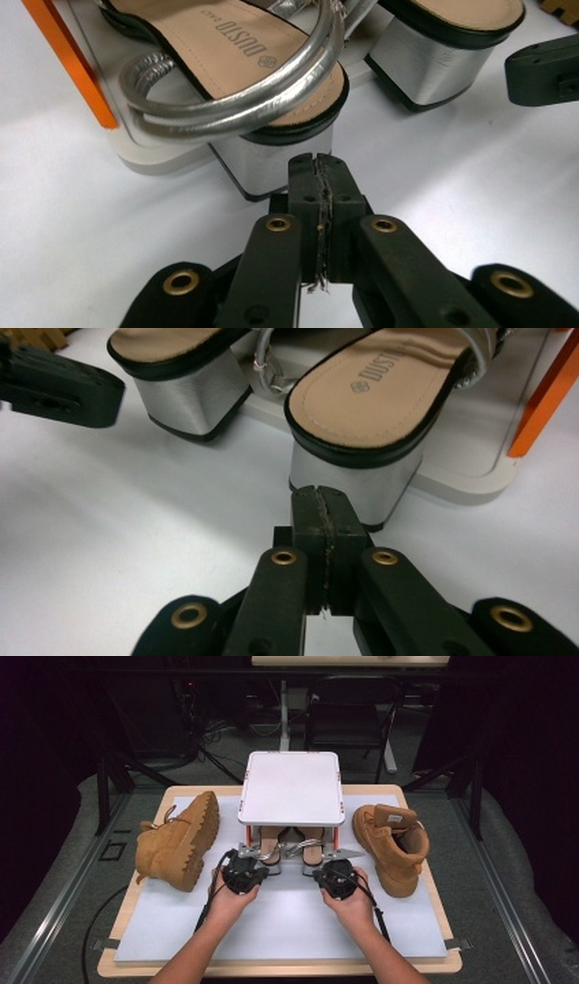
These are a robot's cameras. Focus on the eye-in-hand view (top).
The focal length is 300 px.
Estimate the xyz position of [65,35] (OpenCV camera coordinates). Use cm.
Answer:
(-9.7, -5.6, 12.7)

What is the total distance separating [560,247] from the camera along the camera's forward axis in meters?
0.157

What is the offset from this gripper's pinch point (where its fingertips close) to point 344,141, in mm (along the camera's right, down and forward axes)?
(23, -21, 59)

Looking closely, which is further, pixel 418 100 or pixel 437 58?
pixel 418 100

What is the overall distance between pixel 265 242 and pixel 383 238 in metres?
0.025

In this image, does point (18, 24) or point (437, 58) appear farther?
point (18, 24)

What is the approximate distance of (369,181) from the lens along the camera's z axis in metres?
0.163

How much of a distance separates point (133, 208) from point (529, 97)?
0.649ft

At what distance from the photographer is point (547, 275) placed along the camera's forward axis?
0.150 m

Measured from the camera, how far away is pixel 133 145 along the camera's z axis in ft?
0.480

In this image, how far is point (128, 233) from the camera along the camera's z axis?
13.8 cm

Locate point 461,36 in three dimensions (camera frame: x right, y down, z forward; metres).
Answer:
(0.077, -0.058, 0.133)

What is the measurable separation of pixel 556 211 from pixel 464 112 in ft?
0.246

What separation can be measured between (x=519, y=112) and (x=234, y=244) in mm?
203

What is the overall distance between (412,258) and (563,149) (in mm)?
200

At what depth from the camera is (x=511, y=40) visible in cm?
23.1

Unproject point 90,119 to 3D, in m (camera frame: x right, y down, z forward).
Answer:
(-0.110, -0.025, 0.163)

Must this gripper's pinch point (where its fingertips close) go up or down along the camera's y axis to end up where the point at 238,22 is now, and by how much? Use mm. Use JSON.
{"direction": "up", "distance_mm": 67}

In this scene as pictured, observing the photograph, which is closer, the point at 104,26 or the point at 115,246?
the point at 115,246

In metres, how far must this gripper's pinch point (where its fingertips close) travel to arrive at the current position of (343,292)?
0.059

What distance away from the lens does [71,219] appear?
139mm

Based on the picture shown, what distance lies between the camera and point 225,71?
0.358ft

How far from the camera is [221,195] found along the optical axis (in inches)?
5.95

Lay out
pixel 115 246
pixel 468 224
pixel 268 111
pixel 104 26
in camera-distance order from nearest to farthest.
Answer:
pixel 268 111, pixel 115 246, pixel 468 224, pixel 104 26

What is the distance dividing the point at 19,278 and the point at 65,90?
0.334 feet

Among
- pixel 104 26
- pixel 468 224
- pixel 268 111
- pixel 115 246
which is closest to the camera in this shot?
pixel 268 111

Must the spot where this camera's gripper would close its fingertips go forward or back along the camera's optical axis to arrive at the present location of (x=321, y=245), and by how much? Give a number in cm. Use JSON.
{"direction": "back", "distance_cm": 4.0}
